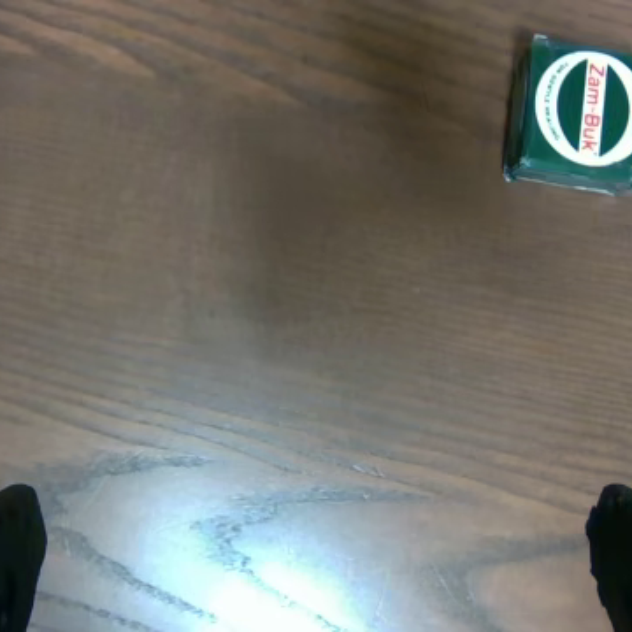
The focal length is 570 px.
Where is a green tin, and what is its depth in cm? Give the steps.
Position in the image: (581, 95)
Edge pixels: (572, 184), (590, 47)
Size in the image = √((590 - 572)² + (184 - 47)²) = 138 px
Physical size ≈ 6.5 cm
Depth = focal length × physical size / size in the image = 570 × 6.5 / 138 = 26.8 cm
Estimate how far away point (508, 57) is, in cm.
29.3
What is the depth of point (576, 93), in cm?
26.5
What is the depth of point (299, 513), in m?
0.275
